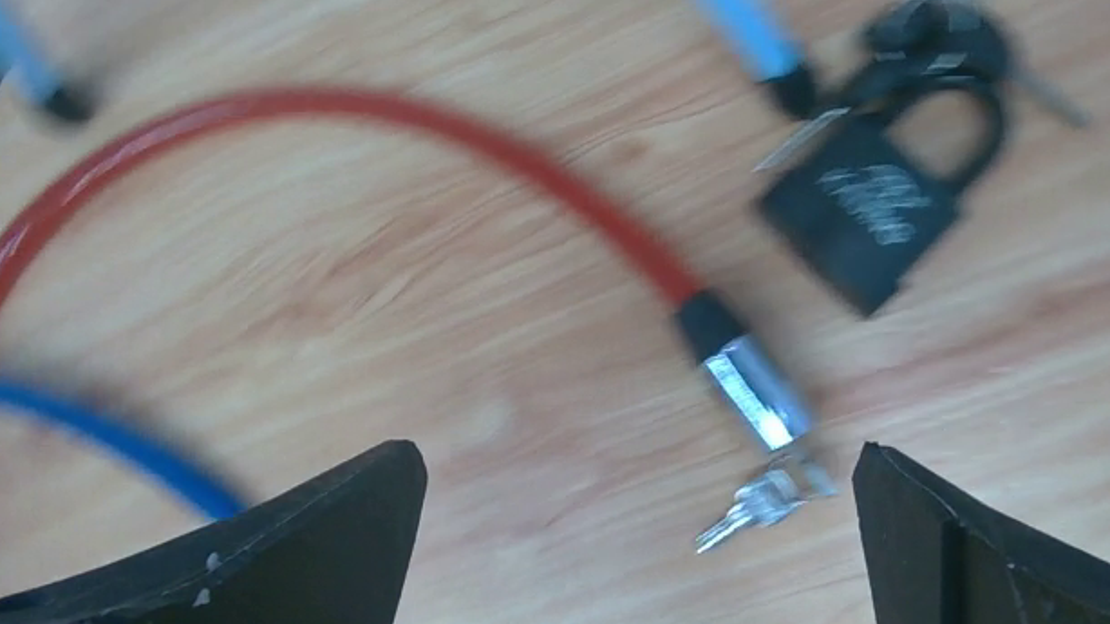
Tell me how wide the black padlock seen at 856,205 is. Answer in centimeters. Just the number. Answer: 5.0
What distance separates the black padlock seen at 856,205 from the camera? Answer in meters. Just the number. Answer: 0.254
